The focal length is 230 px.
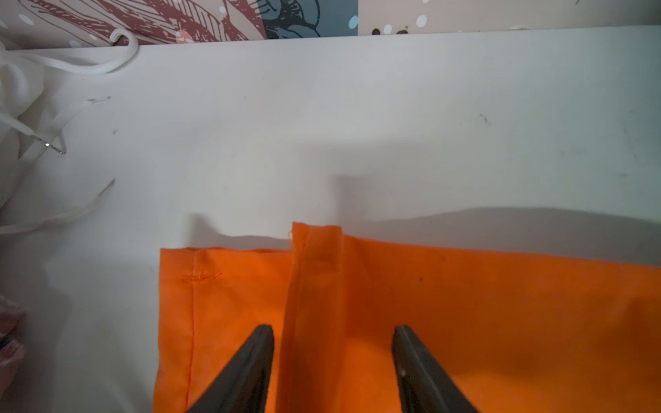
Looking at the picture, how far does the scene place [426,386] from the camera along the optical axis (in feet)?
0.21

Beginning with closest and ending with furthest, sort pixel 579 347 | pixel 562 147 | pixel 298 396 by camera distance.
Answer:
pixel 298 396, pixel 579 347, pixel 562 147

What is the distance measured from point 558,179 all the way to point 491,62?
0.306 feet

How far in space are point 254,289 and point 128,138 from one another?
15.6 centimetres

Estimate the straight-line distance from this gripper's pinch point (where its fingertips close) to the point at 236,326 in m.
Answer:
0.06

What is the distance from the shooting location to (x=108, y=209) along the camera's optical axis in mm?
167

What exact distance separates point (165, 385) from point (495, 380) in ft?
0.55

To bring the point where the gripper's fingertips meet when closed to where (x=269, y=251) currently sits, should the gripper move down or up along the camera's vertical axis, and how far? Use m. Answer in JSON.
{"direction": "up", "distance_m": 0.024}

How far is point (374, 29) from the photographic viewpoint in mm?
198

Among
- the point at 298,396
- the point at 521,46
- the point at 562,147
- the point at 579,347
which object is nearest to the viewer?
the point at 298,396

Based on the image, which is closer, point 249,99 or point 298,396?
point 298,396

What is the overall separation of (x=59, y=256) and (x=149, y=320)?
8.3 cm

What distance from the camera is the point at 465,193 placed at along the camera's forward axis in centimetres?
15.1

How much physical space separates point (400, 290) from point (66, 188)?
0.813ft

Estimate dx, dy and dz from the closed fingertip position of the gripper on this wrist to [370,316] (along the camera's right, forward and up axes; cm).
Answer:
(2.1, 2.7, -0.4)

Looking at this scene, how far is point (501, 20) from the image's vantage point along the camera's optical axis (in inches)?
7.36

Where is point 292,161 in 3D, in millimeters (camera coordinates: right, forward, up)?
(-27, 167, 29)

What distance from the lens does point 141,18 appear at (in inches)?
8.08

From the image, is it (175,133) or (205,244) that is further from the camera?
(175,133)

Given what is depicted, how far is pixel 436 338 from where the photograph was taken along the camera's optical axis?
0.12 metres

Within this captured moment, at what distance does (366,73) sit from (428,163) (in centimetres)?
8.3

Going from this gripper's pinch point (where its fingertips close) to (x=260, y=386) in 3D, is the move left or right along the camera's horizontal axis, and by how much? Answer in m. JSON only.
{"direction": "left", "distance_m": 0.025}

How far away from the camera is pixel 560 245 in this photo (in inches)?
5.48

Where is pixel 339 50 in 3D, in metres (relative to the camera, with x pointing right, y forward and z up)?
(0.008, 0.191, 0.118)

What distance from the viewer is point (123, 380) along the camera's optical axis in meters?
0.14

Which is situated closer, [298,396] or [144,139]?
[298,396]

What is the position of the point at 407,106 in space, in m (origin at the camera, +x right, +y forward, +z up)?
(0.057, 0.171, 0.067)
